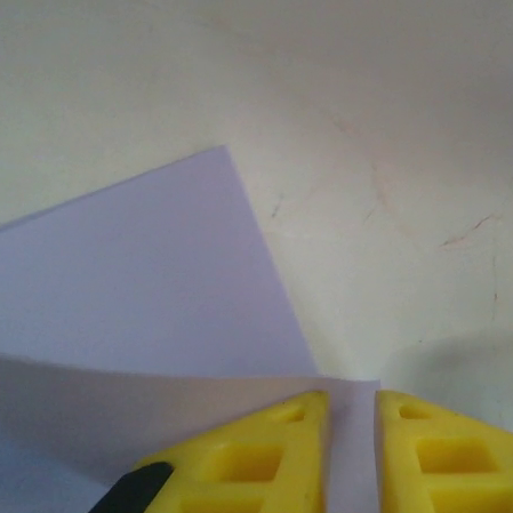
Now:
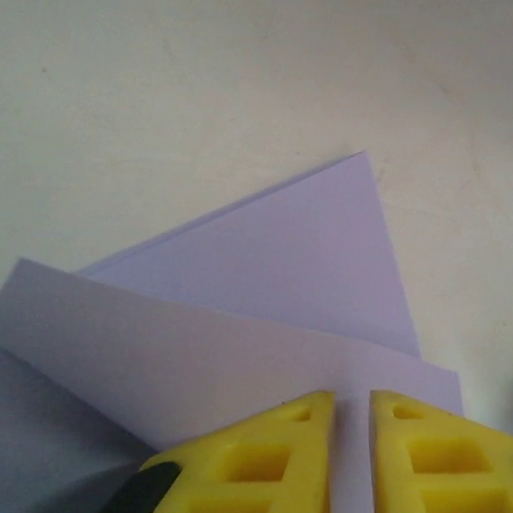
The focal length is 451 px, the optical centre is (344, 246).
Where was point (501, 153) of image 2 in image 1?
[407, 182]
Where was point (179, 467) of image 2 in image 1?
on the gripper
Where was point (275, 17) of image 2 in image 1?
[158, 78]
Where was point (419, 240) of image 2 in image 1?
[321, 268]
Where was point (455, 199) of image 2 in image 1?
[358, 228]
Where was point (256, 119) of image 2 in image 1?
[141, 170]
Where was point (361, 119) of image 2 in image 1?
[252, 162]
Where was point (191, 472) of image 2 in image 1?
on the gripper
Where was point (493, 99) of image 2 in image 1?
[395, 133]
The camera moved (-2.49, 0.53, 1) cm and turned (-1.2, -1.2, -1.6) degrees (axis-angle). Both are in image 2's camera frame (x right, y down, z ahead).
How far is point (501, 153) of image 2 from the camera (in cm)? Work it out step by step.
Same point in image 1: (407, 182)
Lens distortion: small
With the camera's turn undone = (407, 182) rotated by (1.2, 1.2, 1.6) degrees = (419, 174)
Parallax in x = 419 - 501 = -82 px
Pixels from centre = 419 - 344 = 75 px
Depth = (focal length * move right - pixels from centre * move ahead) / parallax = (451 * (-2.49) - 75 * 1) / (-82) = (-1122.99 - 75) / (-82) = -1197.99 / (-82) = 14.6 cm
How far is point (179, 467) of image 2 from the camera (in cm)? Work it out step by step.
Same point in image 1: it moves with the camera, so can't triangulate
Estimated depth ≈ 6.3 cm
